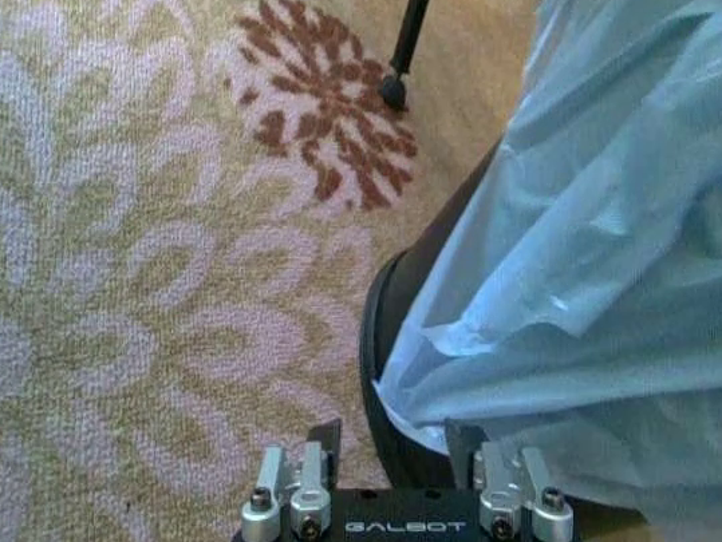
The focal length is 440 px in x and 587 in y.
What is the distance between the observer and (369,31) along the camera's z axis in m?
0.555

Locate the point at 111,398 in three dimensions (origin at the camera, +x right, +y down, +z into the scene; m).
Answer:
(-0.144, 0.055, 0.250)

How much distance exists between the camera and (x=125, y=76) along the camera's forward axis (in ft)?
1.128

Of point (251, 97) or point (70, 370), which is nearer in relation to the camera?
point (70, 370)

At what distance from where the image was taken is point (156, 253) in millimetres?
299

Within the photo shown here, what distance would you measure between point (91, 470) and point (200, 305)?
0.099 meters

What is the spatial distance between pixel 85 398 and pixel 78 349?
23 mm

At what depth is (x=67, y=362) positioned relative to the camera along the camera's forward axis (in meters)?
0.247

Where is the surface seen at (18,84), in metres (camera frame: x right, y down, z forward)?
(-0.229, -0.093, 0.298)

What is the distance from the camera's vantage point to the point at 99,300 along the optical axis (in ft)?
0.881

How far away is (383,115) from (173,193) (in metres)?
0.255

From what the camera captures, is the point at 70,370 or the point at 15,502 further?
the point at 70,370

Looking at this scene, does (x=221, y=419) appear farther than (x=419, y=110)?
No

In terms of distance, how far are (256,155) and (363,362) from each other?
16.2 centimetres

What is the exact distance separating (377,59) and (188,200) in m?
0.299

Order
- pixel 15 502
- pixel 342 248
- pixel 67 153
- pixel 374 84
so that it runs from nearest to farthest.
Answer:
pixel 15 502
pixel 67 153
pixel 342 248
pixel 374 84

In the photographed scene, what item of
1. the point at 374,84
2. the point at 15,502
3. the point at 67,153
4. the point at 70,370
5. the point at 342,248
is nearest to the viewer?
the point at 15,502

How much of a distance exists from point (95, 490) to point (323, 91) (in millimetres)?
341

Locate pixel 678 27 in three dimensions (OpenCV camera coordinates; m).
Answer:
(0.118, -0.068, 0.162)

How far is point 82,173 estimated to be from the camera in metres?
0.296

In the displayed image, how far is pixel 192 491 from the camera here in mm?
251

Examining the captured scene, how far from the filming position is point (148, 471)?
0.244 metres

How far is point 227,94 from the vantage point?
39.0cm
